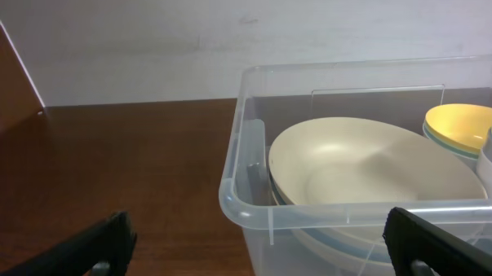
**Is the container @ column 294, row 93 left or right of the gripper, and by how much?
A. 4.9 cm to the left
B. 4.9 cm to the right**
B

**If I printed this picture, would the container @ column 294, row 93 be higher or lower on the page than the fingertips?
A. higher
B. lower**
A

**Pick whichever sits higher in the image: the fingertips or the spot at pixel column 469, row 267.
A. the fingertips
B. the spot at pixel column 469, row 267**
A

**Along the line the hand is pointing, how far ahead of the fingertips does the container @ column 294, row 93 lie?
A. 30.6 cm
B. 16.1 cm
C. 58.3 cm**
A

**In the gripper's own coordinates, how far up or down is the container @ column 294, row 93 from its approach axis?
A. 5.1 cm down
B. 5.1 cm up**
A

